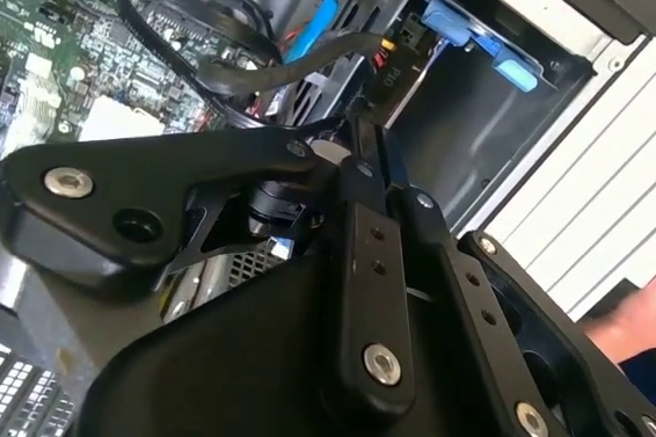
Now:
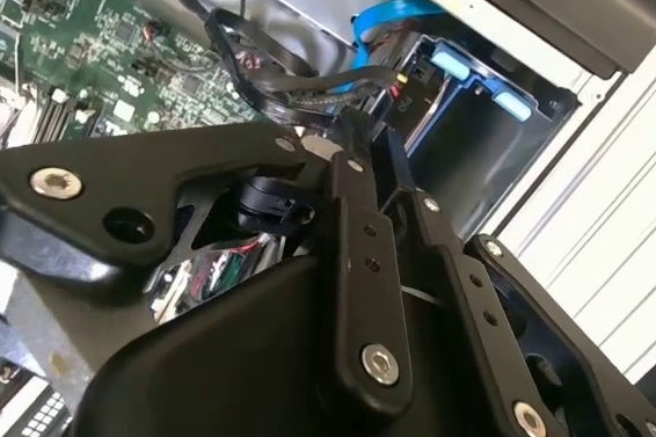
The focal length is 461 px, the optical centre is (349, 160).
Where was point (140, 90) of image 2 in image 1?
[56, 41]
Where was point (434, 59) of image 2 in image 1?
[426, 20]
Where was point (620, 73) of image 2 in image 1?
[644, 37]
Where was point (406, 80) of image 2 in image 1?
[392, 47]
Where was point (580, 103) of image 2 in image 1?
[595, 73]
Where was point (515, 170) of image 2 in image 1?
[511, 144]
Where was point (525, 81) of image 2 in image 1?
[532, 45]
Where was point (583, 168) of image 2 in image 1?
hidden
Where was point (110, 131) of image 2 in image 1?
[25, 90]
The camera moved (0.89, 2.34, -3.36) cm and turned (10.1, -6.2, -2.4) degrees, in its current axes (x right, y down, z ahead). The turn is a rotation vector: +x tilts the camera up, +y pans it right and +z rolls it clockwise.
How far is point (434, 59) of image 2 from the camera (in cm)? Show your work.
In image 1: (426, 20)
Lens distortion: small
Without the rotation = (426, 20) rotated by (-10.1, 6.2, 2.4) degrees = (479, 107)
Shift in y = 107 − 59 = 48 px
Pixels from centre = 107 − 160 = -53 px
Depth = (focal length × move down − pixels from centre × move ahead) ÷ shift = (461 × 2.34 − (-53) × (-3.36)) ÷ 48 = (1078.74 − 178.08) ÷ 48 = 900.66 ÷ 48 = 18.8 cm
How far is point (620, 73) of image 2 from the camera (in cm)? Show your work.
In image 1: (644, 37)
Lens distortion: small
Without the rotation = (644, 37) rotated by (-10.1, 6.2, 2.4) degrees = (713, 129)
Shift in x = 713 − 620 = 93 px
Pixels from centre = 713 − 349 = 364 px
Depth = (focal length × move right − pixels from centre × move ahead) ÷ shift = (461 × 0.89 − 364 × (-3.36)) ÷ 93 = (410.29 − (-1223.04)) ÷ 93 = 1633.33 ÷ 93 = 17.6 cm
